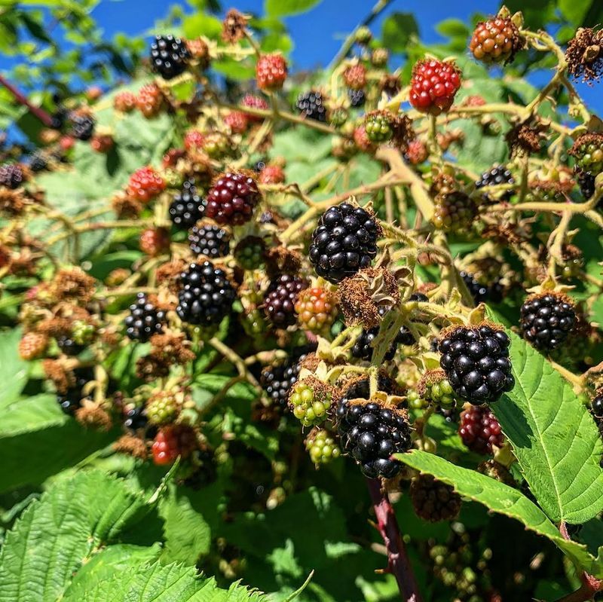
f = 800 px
Can you tell if point column 439, row 90 is closer to the camera than the green unripe blackberry seen at column 310, row 401? (Y/N)
N

What's the z-distance of the ripe black blackberry seen at column 343, row 242 from the camera?
0.207 m

Looking at this photo, what's the depth of point column 558, row 476?
0.201 m

What's the distance to point column 601, row 294 from the camera position?
0.267 m

At what distance from the camera does point column 378, row 399 appear?
0.206 m

How long would a straight line from the ripe black blackberry seen at column 343, row 242 to the green unripe blackberry seen at column 310, row 401 be?
0.043 m

